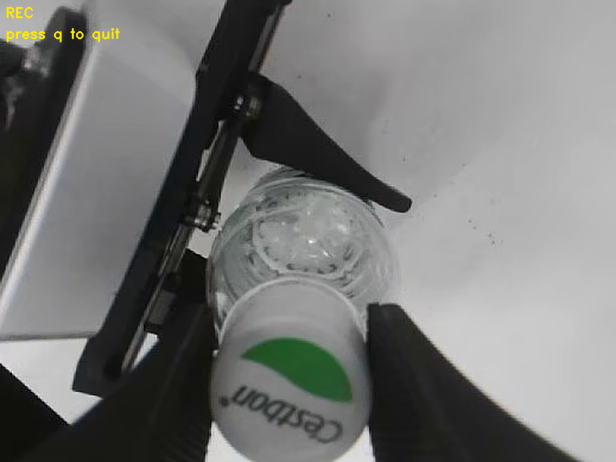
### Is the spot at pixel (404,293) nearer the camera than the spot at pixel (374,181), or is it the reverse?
the spot at pixel (374,181)

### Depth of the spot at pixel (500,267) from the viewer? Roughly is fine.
approximately 28 centimeters

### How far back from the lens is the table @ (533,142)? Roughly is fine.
approximately 26 centimeters

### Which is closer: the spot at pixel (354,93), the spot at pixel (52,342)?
the spot at pixel (354,93)

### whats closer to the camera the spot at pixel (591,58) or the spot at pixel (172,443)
the spot at pixel (172,443)

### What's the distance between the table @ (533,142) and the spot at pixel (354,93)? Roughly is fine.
approximately 8 centimeters

